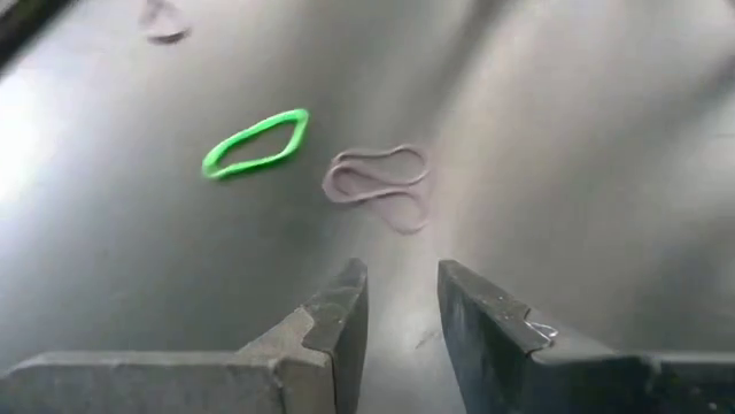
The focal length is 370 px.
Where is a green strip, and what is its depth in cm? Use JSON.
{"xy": [296, 115], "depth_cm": 27.4}
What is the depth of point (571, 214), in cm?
27.3
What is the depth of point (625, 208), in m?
0.281
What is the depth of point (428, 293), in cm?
23.9
